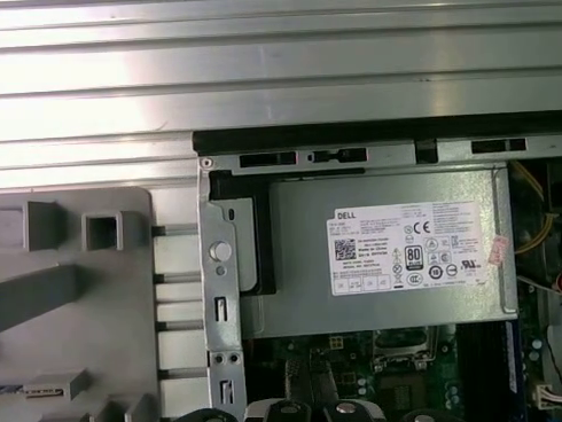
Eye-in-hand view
Query: how much deeper in the frame is pixel 423,16 than pixel 350,147
Result: around 0.172 m
Query: At what distance from the camera does pixel 371,192 appear?
Result: around 0.225 m
Query: At what distance from the camera does the grey holder @ 84,378 appear?
Result: around 0.372 m
Query: I'd like the distance from the camera to pixel 397,137.
Result: around 0.215 m
Query: Need to know the nearer one: pixel 540,30 or pixel 302,415.
Result: pixel 302,415
Query: What distance separates the grey holder @ 84,378 from pixel 423,16?
Result: around 0.418 m
Query: Tell me how far into the scene pixel 469,414 sits, measured from the camera.
Result: around 0.365 m
